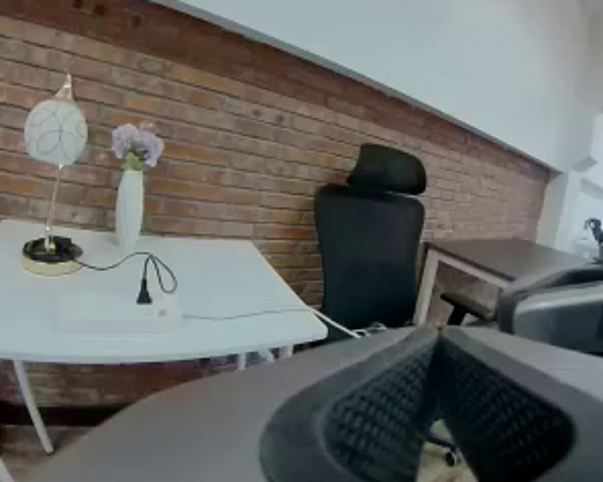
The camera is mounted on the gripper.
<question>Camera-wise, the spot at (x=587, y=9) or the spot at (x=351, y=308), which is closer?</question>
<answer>spot at (x=351, y=308)</answer>
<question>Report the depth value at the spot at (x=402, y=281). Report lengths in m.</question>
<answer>1.30</answer>
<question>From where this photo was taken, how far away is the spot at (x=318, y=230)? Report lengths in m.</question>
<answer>1.16</answer>
